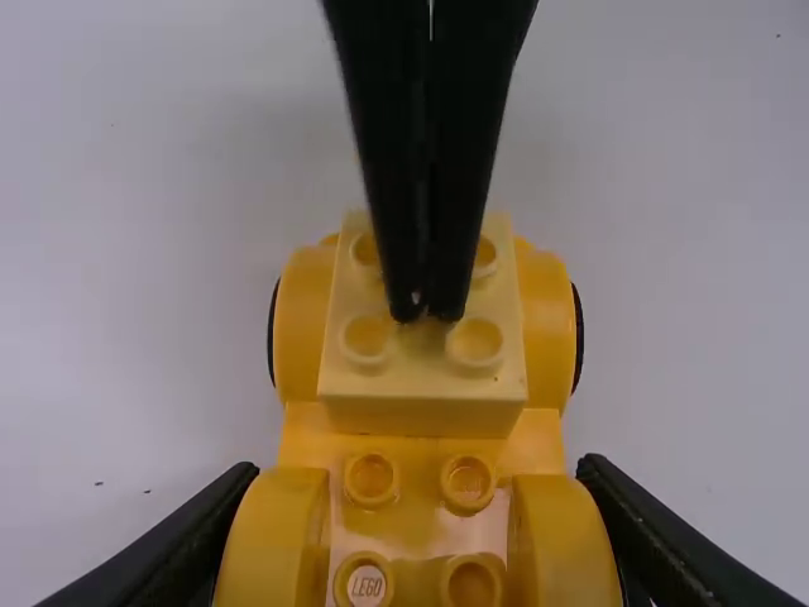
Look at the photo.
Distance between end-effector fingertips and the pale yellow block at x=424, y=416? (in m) 0.023 m
